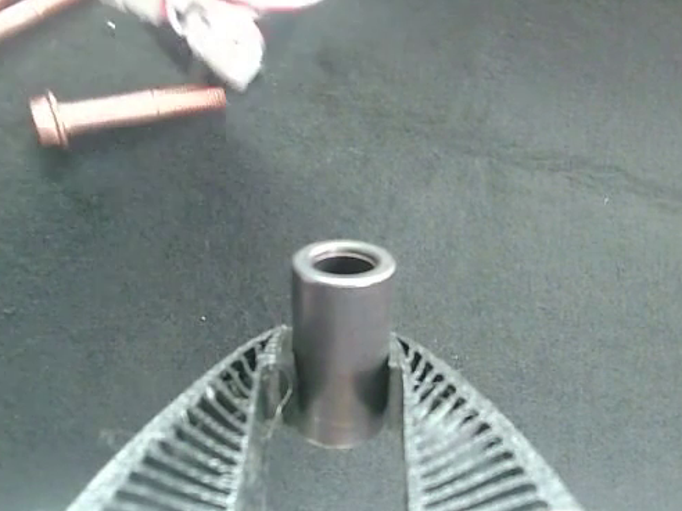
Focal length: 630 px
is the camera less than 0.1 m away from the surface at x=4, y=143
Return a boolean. False
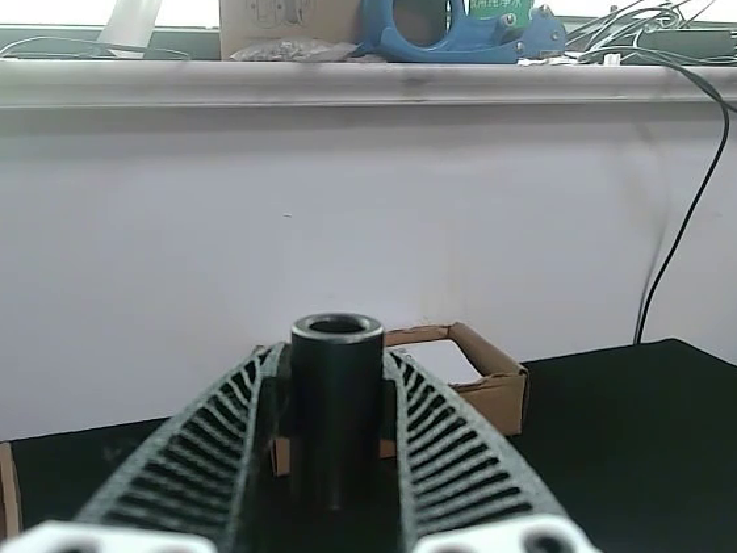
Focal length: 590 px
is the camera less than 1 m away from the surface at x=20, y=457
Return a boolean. True
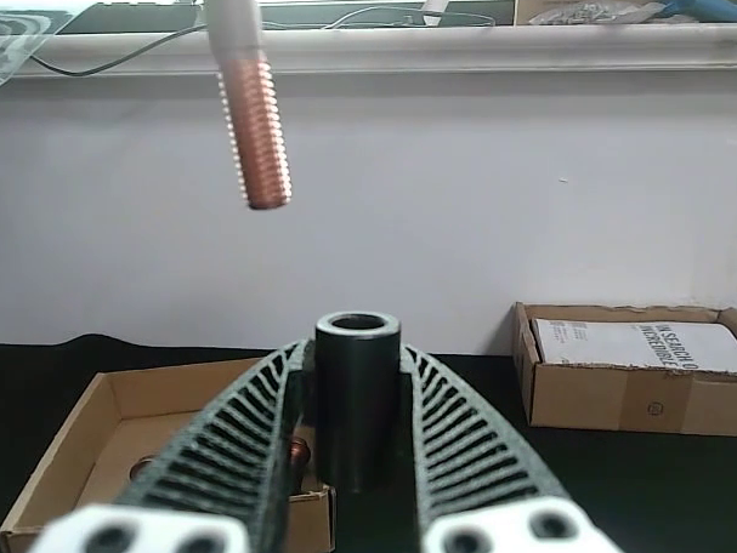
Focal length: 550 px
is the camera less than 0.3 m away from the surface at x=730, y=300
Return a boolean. False
